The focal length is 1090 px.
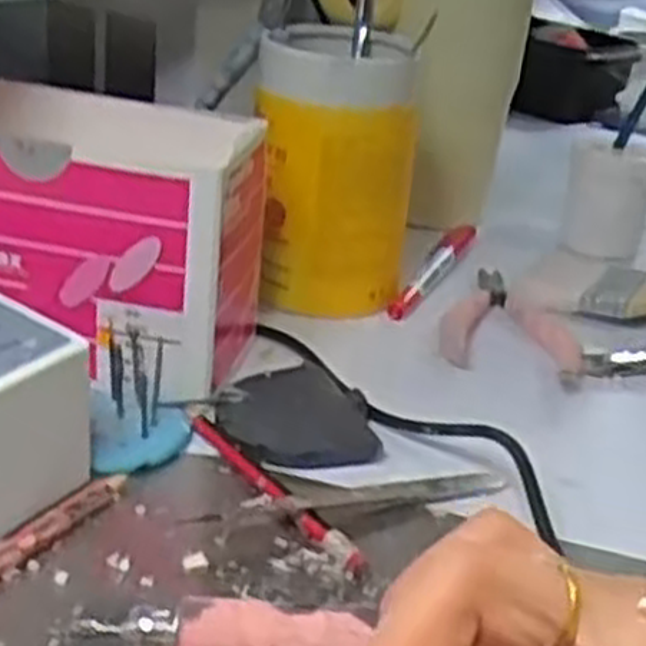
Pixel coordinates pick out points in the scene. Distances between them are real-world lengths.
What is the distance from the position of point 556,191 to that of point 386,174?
0.27m

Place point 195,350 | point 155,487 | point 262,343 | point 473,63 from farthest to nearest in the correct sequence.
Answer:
point 473,63, point 262,343, point 195,350, point 155,487

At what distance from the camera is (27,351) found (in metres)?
0.36

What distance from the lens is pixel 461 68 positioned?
2.180ft

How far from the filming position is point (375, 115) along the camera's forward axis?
0.52 metres

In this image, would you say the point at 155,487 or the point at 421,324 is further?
the point at 421,324

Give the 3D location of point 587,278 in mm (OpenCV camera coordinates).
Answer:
(157, -26, 638)

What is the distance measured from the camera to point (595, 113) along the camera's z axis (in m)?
0.98

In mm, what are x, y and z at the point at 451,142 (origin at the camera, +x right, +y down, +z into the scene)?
(81, -114, 681)

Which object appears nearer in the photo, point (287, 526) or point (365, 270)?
point (287, 526)

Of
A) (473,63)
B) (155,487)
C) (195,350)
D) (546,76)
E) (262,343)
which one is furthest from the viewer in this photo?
(546,76)

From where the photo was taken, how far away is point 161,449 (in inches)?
16.51

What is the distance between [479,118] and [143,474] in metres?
0.36

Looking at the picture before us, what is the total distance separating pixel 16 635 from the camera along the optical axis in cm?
32.6

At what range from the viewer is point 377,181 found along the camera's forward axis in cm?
53.6

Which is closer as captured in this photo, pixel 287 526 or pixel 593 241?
pixel 287 526

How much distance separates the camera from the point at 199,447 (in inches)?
16.96

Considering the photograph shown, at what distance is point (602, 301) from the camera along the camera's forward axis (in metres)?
0.60

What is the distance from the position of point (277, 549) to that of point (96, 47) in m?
0.35

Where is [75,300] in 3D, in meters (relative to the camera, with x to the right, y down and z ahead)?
(-0.101, -0.009, 0.445)

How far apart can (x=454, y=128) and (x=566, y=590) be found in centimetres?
50.7

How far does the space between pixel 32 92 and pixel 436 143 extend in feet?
0.90

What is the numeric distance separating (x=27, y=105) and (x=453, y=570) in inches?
14.28
